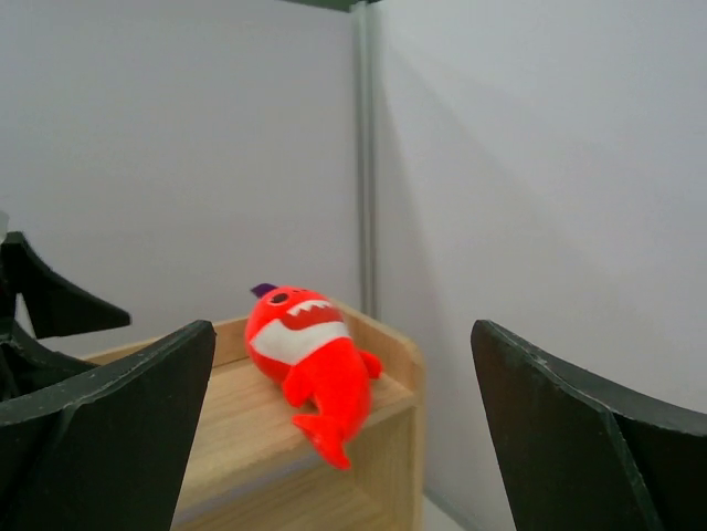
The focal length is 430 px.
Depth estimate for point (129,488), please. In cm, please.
approximately 9.1cm

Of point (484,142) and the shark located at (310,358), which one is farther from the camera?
point (484,142)

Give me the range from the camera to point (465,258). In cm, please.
approximately 70.9cm

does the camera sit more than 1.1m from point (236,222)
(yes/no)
no

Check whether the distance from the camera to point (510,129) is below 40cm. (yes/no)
no

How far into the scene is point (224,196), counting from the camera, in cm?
approximately 71.7cm

